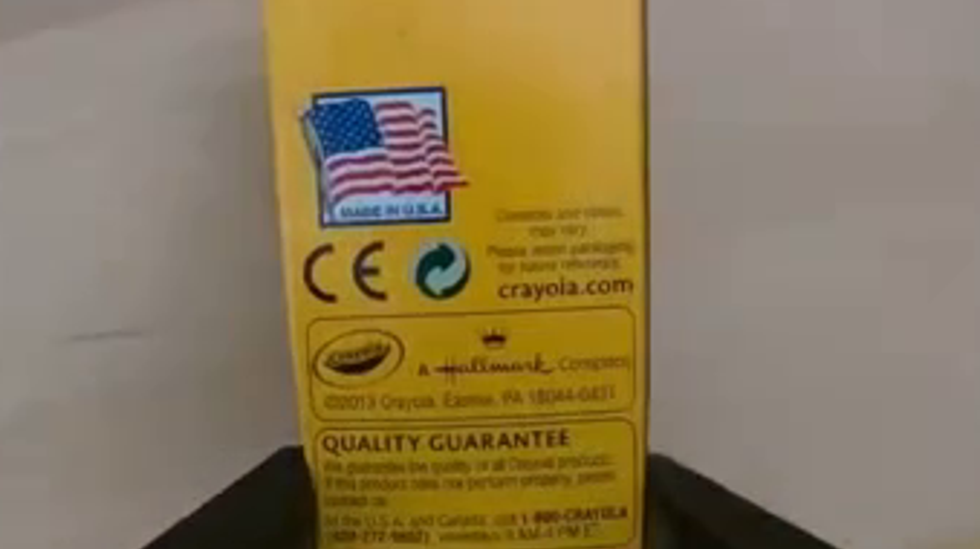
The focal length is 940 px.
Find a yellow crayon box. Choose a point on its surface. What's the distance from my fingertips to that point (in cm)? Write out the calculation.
Where the fingertips would meet: at (468, 491), depth ≈ 11.0 cm
Yellow crayon box: at (461, 379), depth ≈ 9.5 cm
Forward = object depth - fingertip depth = 9.5 - 11.0 = -1.5 cm
Right of the fingertips ≈ -0.2 cm
Down from the fingertips ≈ -1.4 cm
Distance = √(forward² + right² + down²) = √((-1.5)² + (-0.2)² + (-1.4)²) = 2.1 cm
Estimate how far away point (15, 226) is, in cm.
12.2
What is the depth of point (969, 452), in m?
0.146
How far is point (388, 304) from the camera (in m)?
0.094
